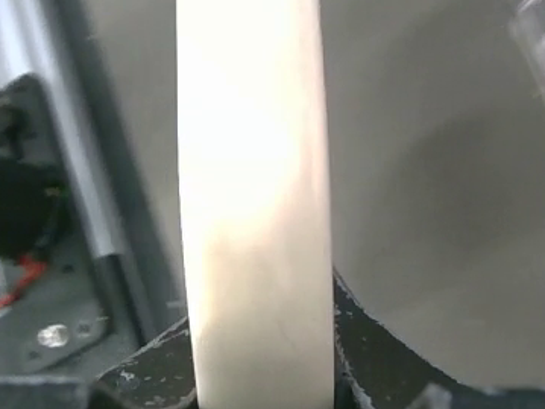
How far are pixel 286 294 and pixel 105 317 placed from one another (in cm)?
32.1

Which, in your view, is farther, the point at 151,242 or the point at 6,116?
the point at 6,116

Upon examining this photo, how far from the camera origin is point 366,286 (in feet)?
1.010

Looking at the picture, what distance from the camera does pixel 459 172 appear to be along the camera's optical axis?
29.8 centimetres

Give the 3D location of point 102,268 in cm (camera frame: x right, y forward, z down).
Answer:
(-10.5, 37.5, 3.9)

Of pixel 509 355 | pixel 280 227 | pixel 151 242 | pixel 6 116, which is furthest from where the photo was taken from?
pixel 6 116

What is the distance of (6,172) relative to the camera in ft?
1.169

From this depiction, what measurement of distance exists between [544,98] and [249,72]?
0.858 ft

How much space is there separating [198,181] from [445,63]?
272 mm

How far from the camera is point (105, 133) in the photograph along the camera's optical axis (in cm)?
40.7

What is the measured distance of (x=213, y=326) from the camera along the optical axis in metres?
0.069

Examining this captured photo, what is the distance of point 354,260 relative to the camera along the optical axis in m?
0.313

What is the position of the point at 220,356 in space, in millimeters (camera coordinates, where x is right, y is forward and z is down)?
(-6, 69, 17)

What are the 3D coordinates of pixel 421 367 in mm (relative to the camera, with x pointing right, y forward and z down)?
(21, 82, 22)

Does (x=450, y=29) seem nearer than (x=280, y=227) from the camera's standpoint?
No

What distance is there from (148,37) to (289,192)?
360mm

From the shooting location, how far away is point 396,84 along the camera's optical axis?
0.319 metres

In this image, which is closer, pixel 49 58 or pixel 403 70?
pixel 403 70

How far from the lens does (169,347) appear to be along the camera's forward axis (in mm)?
91

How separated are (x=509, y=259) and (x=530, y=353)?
1.74 inches

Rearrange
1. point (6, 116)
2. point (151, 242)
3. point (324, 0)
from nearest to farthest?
point (324, 0) < point (151, 242) < point (6, 116)

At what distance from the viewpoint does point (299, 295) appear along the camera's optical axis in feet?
0.219

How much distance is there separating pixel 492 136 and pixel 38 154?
0.955 ft
